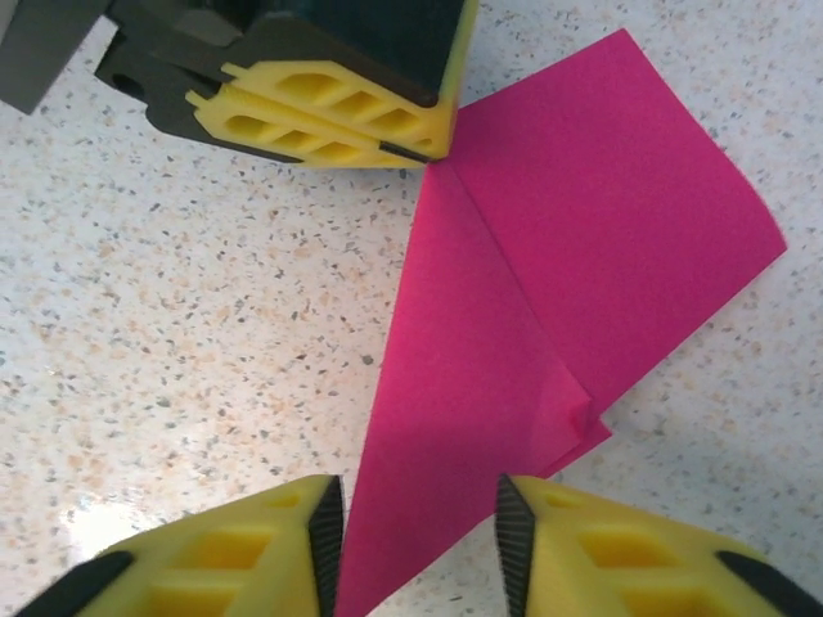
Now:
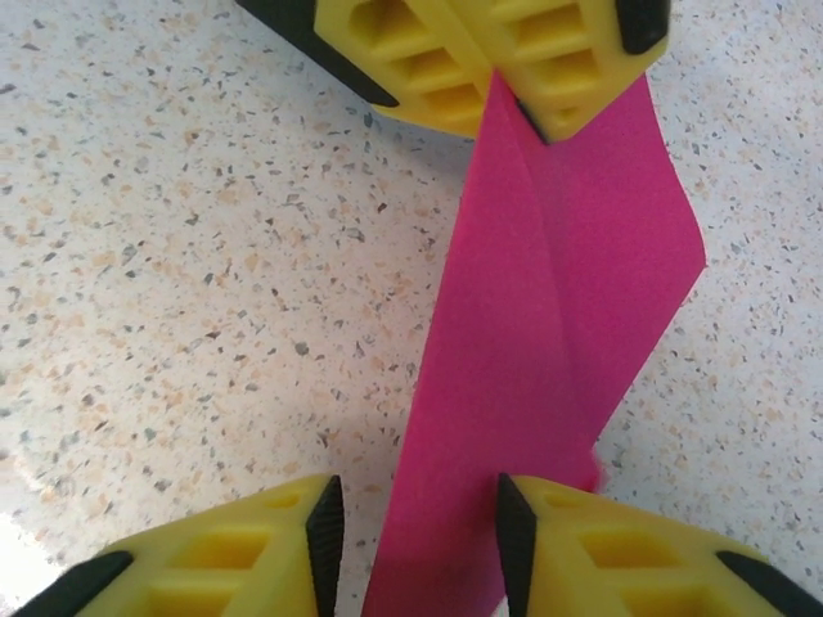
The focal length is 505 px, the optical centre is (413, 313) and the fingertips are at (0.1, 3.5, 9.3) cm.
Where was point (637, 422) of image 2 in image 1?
[675, 392]
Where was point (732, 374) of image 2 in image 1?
[778, 338]
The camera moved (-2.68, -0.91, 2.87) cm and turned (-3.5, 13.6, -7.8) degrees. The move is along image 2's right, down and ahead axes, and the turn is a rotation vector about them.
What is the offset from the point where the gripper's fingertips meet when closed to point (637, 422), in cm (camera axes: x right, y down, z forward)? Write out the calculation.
Same point in image 1: (675, 392)
Lens distortion: small
Corrected for the turn = (675, 392) rotated by (3.5, -13.6, 7.8) degrees = (526, 379)
Parallax in x = 526 - 637 = -111 px
Pixels from centre = 526 - 413 = 113 px
Depth = (focal length * move right - pixels from centre * move ahead) / parallax = (505 * (-2.68) - 113 * 2.87) / (-111) = (-1353.4 - 324.31) / (-111) = -1677.71 / (-111) = 15.1 cm
Right of the camera = (x - centre x) * depth / focal length = (637 - 413) * 15.1 / 505 = 6.7 cm
Down from the camera = (y - centre y) * depth / focal length = (422 - 313) * 15.1 / 505 = 3.3 cm
From the fingertips = (right, down, depth) - fingertips = (6.7, 3.3, 15.1) - (0.1, 3.5, 9.3) = (6.6, -0.2, 5.8) cm
Would closing now pinch that exact spot? no
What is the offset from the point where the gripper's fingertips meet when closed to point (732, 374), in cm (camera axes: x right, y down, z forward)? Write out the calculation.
Same point in image 1: (778, 338)
Lens distortion: small
Corrected for the turn = (778, 338) rotated by (3.5, -13.6, 7.8) degrees = (615, 341)
Parallax in x = 615 - 732 = -117 px
Pixels from centre = 615 - 413 = 202 px
Depth = (focal length * move right - pixels from centre * move ahead) / parallax = (505 * (-2.68) - 202 * 2.87) / (-117) = (-1353.4 - 579.74) / (-117) = -1933.14 / (-117) = 16.5 cm
Right of the camera = (x - centre x) * depth / focal length = (732 - 413) * 16.5 / 505 = 10.4 cm
Down from the camera = (y - centre y) * depth / focal length = (374 - 313) * 16.5 / 505 = 2.0 cm
From the fingertips = (right, down, depth) - fingertips = (10.4, 2.0, 16.5) - (0.1, 3.5, 9.3) = (10.3, -1.5, 7.2) cm
Would closing now pinch that exact spot? no
